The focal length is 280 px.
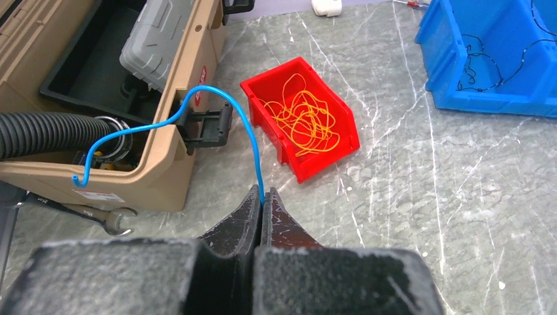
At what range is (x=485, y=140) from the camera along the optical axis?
19.81 inches

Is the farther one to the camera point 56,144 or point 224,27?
point 224,27

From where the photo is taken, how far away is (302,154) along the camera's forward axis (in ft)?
1.48

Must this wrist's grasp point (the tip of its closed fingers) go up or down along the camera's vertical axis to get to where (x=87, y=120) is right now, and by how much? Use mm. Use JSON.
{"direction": "up", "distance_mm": 66}

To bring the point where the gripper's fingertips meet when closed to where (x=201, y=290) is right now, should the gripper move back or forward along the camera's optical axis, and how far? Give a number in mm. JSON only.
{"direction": "back", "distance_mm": 110}

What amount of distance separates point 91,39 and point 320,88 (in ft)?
1.26

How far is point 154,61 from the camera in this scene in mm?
406

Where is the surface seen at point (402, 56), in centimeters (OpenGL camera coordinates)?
(26.5, 21.9, -59.9)

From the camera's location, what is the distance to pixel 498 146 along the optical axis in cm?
49.8

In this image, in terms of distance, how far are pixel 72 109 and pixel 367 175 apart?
458 millimetres

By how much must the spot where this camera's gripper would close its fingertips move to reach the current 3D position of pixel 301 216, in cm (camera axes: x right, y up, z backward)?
(4.3, -7.1, -28.4)

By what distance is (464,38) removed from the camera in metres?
0.61

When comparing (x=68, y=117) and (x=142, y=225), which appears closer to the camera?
(x=68, y=117)

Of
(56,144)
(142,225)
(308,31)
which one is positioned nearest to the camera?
(56,144)

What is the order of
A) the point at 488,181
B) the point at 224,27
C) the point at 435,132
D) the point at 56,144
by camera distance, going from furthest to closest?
1. the point at 224,27
2. the point at 435,132
3. the point at 488,181
4. the point at 56,144

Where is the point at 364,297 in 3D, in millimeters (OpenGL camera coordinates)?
(9, -15, -30)

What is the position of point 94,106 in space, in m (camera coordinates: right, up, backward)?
(-0.258, 0.074, -0.396)

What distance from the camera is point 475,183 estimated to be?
1.520 feet

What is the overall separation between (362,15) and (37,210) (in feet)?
2.43

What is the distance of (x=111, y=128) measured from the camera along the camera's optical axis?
39.2 cm

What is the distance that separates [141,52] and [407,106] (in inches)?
18.19

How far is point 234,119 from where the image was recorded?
0.52 meters

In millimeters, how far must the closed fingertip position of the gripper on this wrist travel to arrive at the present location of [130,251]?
116

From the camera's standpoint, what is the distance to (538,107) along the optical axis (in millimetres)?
485

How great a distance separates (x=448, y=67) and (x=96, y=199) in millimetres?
600

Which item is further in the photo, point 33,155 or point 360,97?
point 360,97

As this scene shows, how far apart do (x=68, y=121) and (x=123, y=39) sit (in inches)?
10.04
